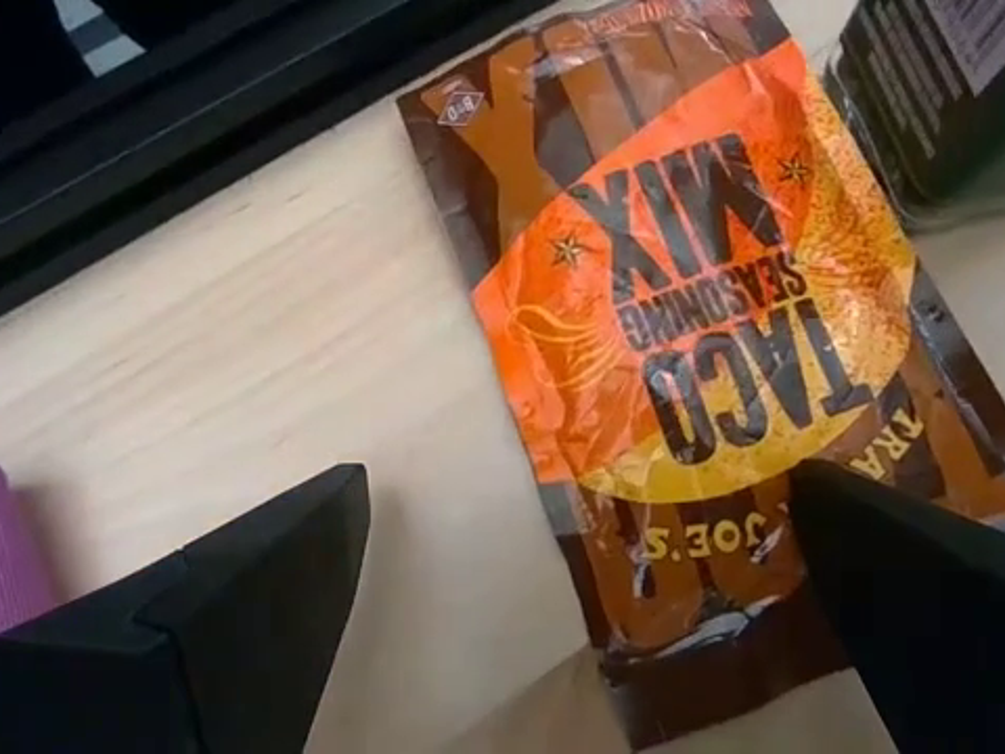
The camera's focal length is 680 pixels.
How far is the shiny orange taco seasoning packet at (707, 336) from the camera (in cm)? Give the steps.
True size ~ 7.0 cm
Endpoints: (518, 423), (909, 245)
Apparent size = sqrt((909 - 518)**2 + (423 - 245)**2) = 430 px
Distance from the camera = focal length * true size / apparent size = 680 * 7.0 / 430 = 11.1 cm
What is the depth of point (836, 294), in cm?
10.7
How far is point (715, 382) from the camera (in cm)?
10.5
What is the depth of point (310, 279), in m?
0.124
